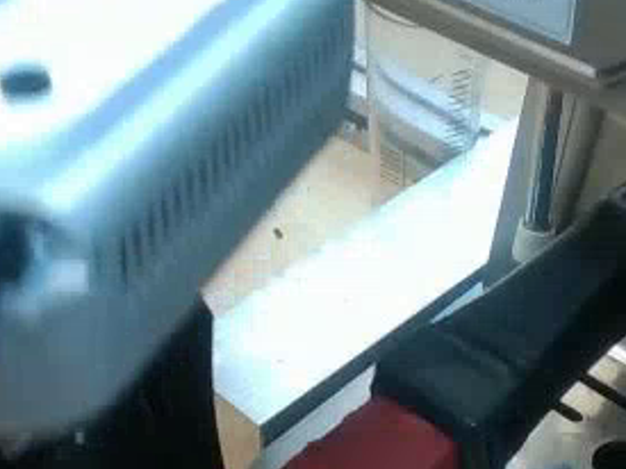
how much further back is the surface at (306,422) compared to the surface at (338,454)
~20.0 cm
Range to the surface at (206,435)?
~24.6 cm
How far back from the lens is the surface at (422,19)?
~30.2 cm
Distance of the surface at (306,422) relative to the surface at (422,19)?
~18.3 cm
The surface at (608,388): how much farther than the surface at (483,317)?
~18.5 cm
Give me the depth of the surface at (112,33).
~16.7 cm
